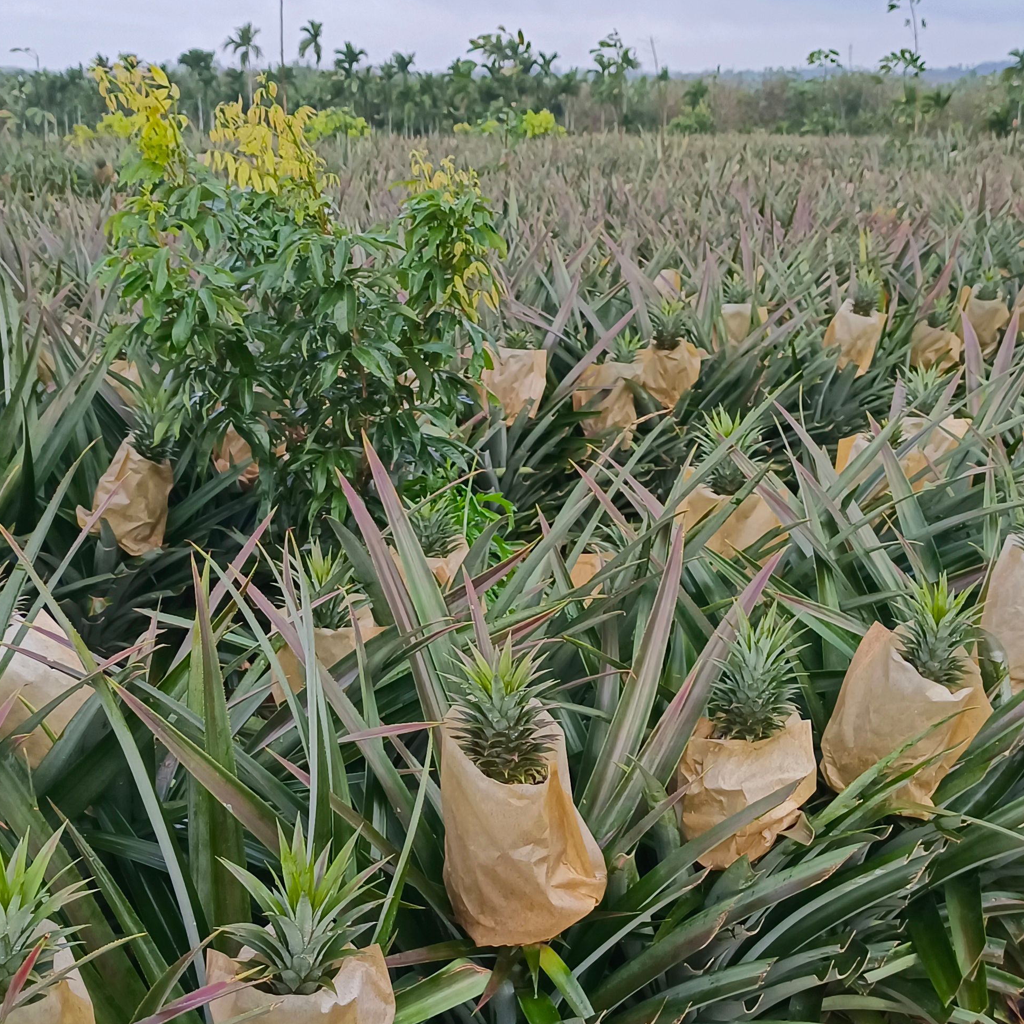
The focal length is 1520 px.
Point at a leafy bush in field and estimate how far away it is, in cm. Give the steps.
Position in the image: (298, 295)
Opposite edges: (102, 75), (454, 461)
Apparent span = √((454 − 102)² + (461 − 75)²) = 522 px
Physical span ≈ 110.7 cm
Depth = focal length × physical span ÷ apparent span = 1520 × 110.7 ÷ 522 = 322.3 cm
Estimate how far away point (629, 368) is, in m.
4.004
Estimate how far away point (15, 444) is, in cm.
315.2
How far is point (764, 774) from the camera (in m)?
1.984
